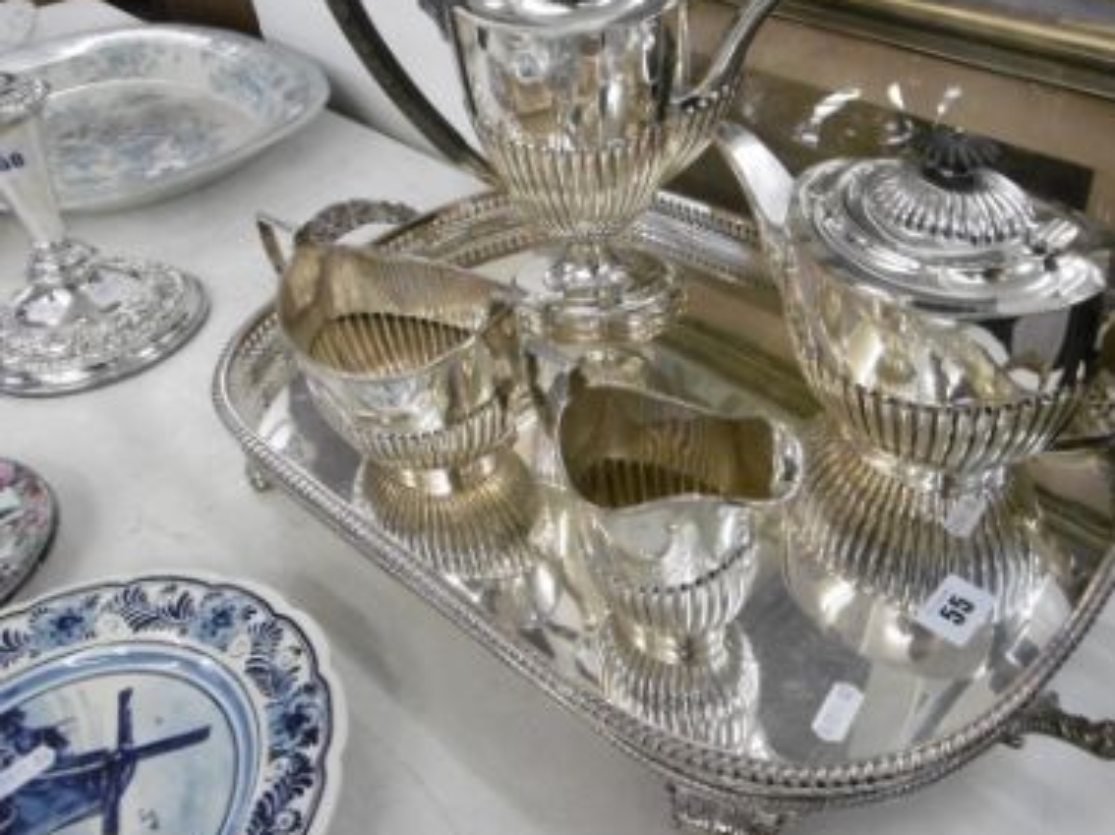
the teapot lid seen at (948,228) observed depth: 64.8cm
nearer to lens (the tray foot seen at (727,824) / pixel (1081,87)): The tray foot seen at (727,824)
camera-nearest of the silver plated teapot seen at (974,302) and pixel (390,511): The silver plated teapot seen at (974,302)
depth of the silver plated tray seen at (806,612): 71.7cm
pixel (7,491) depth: 83.7cm
